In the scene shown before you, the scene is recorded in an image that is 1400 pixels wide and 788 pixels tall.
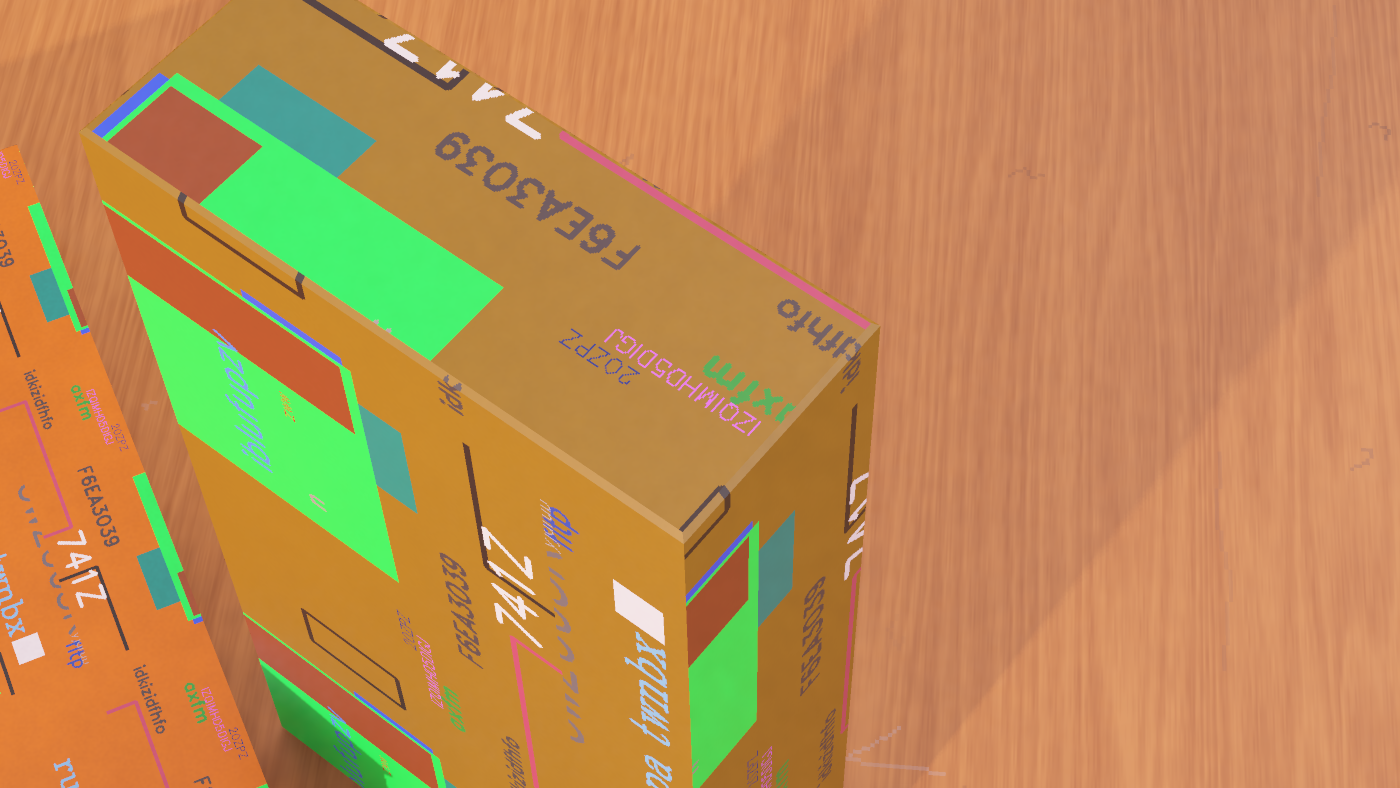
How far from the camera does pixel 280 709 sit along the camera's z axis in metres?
0.468

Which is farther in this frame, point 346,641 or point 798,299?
point 346,641

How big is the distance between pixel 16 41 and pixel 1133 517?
26.3cm

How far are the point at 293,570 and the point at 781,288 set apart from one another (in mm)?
122

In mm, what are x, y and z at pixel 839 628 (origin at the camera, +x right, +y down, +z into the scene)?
(20, 34, 370)

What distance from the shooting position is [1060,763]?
0.471 meters

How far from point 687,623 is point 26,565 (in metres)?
0.192

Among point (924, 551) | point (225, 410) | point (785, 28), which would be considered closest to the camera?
point (225, 410)

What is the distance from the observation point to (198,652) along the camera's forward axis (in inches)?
17.83

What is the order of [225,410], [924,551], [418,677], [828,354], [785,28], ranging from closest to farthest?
[828,354]
[225,410]
[418,677]
[924,551]
[785,28]

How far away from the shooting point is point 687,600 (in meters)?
0.308

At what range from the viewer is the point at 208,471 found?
0.395 meters

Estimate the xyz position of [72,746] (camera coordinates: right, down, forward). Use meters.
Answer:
(-0.107, 0.060, 0.443)

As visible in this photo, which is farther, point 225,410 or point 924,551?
point 924,551

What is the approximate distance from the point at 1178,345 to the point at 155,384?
20.5cm

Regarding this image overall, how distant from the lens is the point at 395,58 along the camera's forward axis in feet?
1.098

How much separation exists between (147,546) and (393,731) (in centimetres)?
6.6

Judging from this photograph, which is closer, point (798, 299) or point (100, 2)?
point (798, 299)

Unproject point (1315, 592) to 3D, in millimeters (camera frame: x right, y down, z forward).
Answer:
(116, 38, 489)

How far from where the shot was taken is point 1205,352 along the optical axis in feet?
1.703

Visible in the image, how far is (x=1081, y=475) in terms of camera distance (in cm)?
50.4

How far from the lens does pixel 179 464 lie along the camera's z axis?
0.508 m
